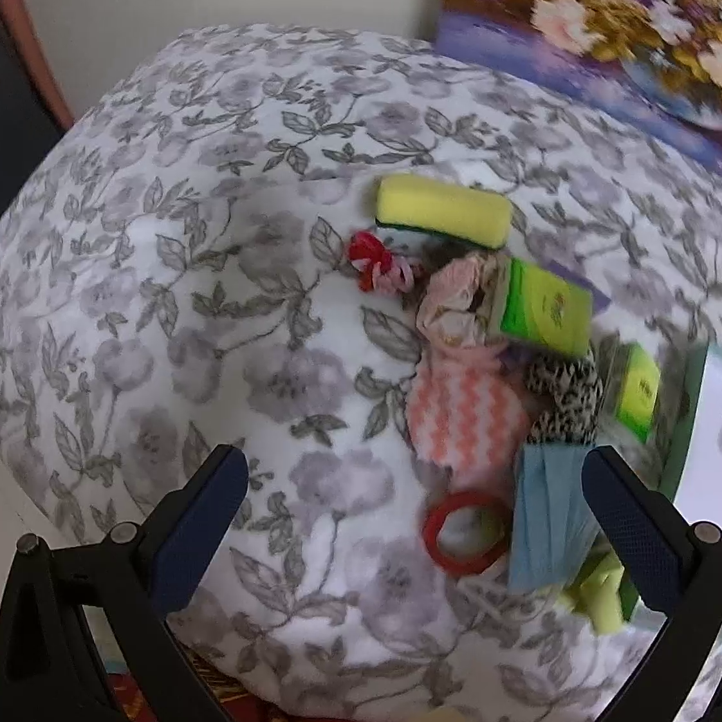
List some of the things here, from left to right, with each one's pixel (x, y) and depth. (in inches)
red hair tie: [381, 271]; 10.9 in
red ring: [435, 517]; 8.7 in
pink scrunchie: [444, 317]; 9.3 in
pink patterned cloth: [464, 416]; 9.3 in
yellow sponge: [482, 218]; 10.0 in
green box: [533, 305]; 8.5 in
blue face mask: [555, 529]; 7.5 in
leopard print scrunchie: [575, 386]; 8.8 in
yellow-green cloth: [593, 594]; 6.5 in
green box: [632, 382]; 9.3 in

